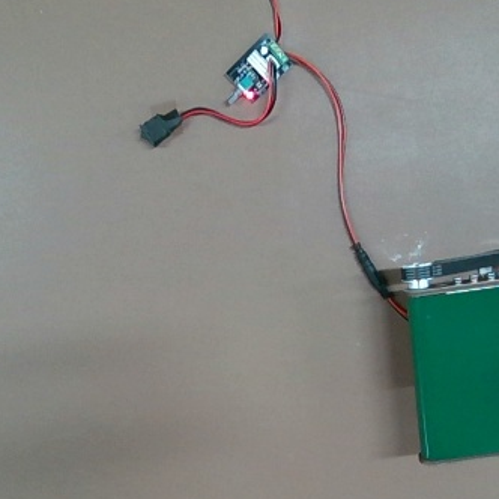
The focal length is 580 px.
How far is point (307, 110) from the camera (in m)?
0.526
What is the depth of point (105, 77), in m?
0.517
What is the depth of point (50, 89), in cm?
51.9
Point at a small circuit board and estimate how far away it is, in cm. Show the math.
Position in the image: (263, 59)
Endpoints: (227, 101), (280, 47)
Size in the image = sqrt((280 - 227)**2 + (101 - 47)**2) = 76 px
Physical size ~ 6.4 cm
Depth = focal length * physical size / size in the image = 580 * 6.4 / 76 = 48.8 cm
